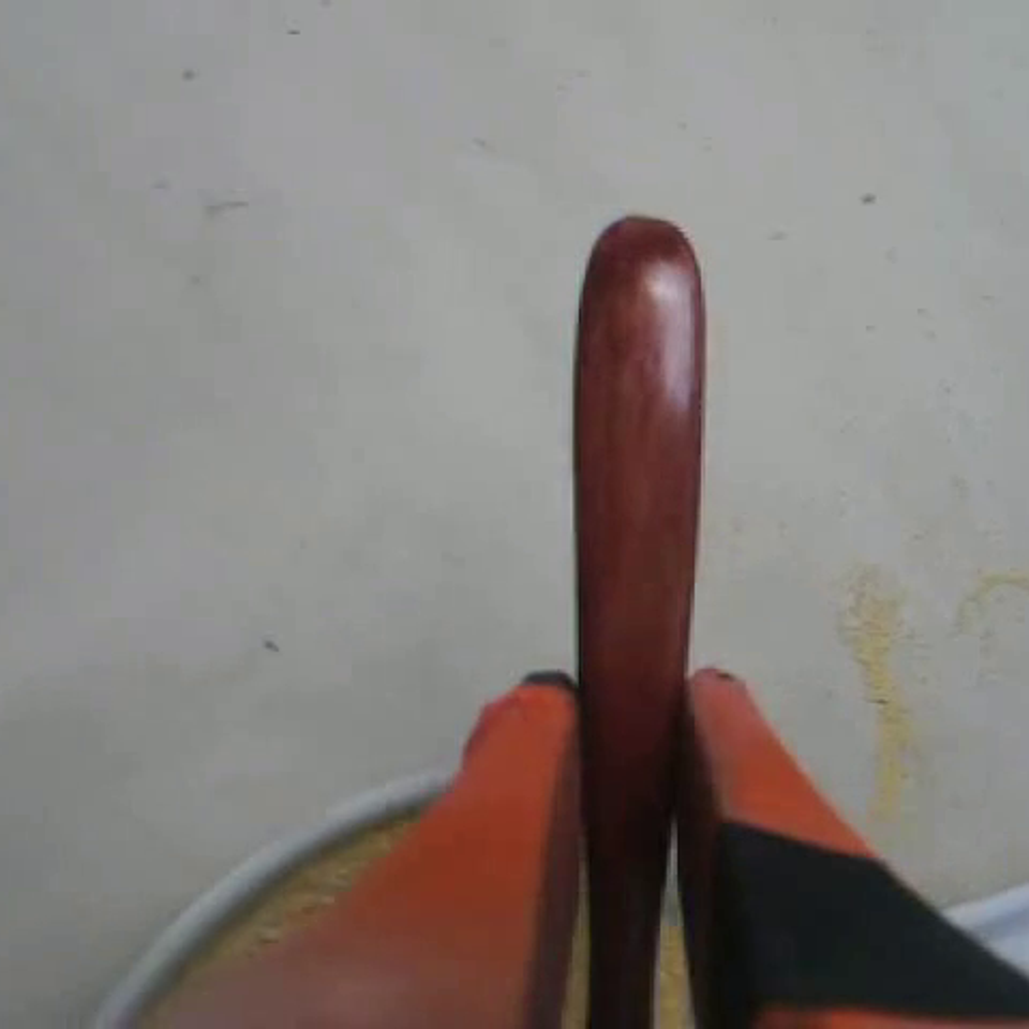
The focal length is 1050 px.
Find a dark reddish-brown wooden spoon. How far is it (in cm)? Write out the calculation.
Location: (637, 369)
Endpoints: (579, 623), (689, 623)
Size in the image = 689 − 579 = 110 px
Actual size ≈ 1.1 cm
Distance = focal length × actual size ÷ size in the image = 1050 × 1.1 ÷ 110 = 10.5 cm
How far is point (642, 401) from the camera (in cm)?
9.8
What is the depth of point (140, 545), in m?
0.188
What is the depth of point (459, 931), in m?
0.069
